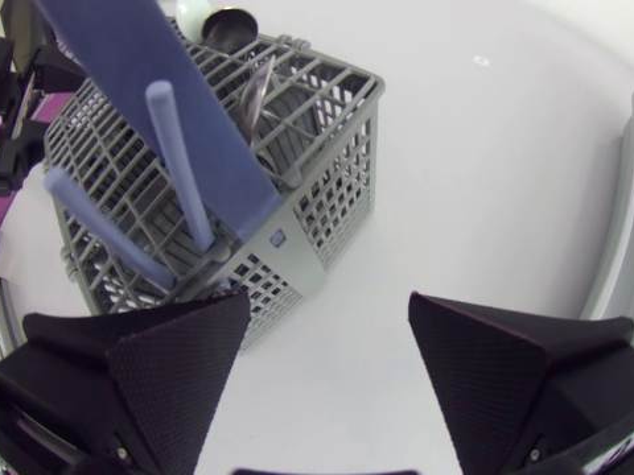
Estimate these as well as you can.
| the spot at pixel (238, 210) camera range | 99 millimeters. |
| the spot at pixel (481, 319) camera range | 61 millimeters. |
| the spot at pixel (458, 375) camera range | 71 millimeters. |
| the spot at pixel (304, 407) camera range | 176 millimeters. |
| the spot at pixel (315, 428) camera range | 169 millimeters. |
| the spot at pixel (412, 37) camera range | 291 millimeters. |
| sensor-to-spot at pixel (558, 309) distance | 164 millimeters. |
